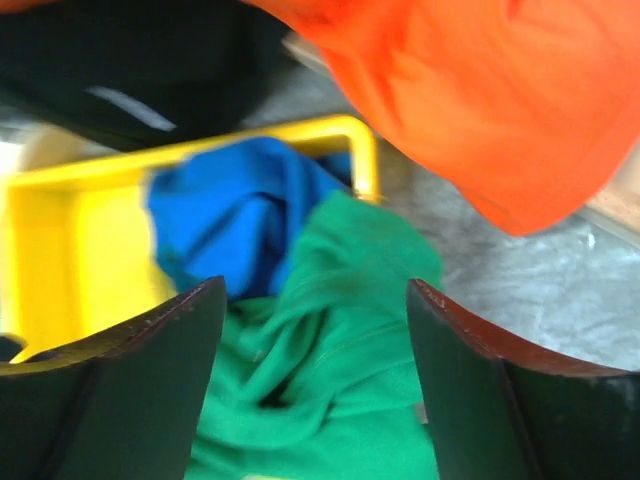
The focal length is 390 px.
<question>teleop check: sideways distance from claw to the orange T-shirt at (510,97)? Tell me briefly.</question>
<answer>It comes to 4 inches to the right.</answer>
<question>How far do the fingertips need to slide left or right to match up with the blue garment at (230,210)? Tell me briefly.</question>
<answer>Best guess: 2 inches to the left.</answer>
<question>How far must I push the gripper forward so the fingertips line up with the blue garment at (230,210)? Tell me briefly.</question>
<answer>Roughly 3 inches ahead of the tips.</answer>
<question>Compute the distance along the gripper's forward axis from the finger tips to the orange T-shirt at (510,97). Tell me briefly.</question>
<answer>Around 5 inches forward.</answer>
